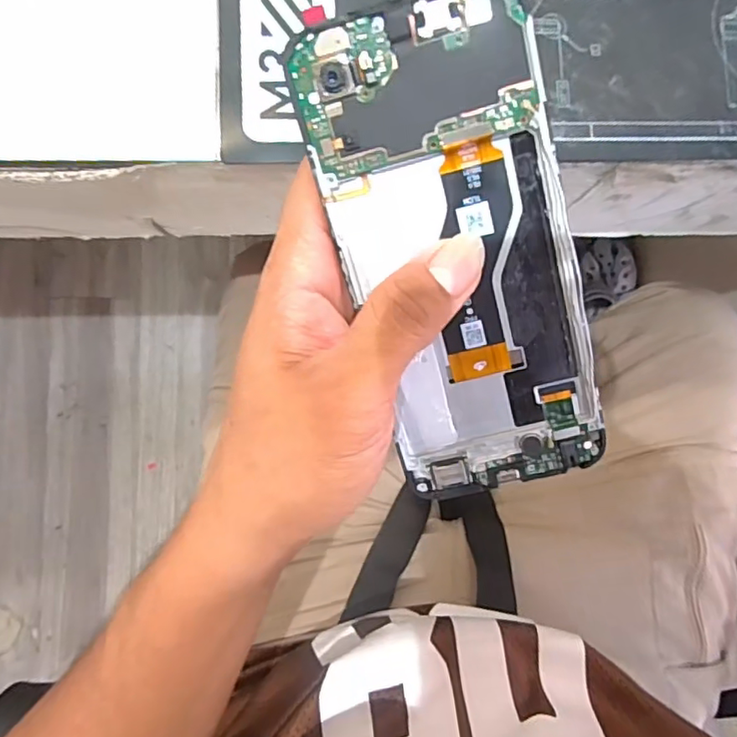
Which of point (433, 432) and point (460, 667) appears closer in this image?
point (433, 432)

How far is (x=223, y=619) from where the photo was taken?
222 mm

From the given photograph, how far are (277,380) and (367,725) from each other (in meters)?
0.220

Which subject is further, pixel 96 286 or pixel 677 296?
pixel 96 286

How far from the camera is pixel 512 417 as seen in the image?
0.686ft

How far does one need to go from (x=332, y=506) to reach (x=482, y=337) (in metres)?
0.076

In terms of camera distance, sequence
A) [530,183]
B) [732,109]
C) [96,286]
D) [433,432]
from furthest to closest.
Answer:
[96,286] > [732,109] > [433,432] > [530,183]

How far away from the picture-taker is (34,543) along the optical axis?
1019 mm

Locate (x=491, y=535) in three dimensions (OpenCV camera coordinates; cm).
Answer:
(9.7, 12.9, 45.2)

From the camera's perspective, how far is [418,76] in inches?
6.64

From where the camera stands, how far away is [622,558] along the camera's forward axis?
43.8cm

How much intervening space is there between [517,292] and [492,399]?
0.040 m

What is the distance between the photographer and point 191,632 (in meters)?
0.219

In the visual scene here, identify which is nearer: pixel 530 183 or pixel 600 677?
pixel 530 183

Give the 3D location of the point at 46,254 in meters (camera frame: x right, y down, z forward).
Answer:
(-0.559, -0.201, 1.039)

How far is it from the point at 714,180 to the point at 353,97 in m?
0.222

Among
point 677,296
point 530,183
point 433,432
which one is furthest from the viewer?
point 677,296

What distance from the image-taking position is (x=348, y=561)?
1.428 ft

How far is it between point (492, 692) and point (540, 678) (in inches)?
1.11

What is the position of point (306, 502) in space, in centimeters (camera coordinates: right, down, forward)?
(-1.9, 4.2, 18.4)

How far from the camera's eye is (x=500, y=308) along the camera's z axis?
19.6 centimetres

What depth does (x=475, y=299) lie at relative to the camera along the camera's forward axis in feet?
0.642

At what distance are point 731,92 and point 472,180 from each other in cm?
18.5
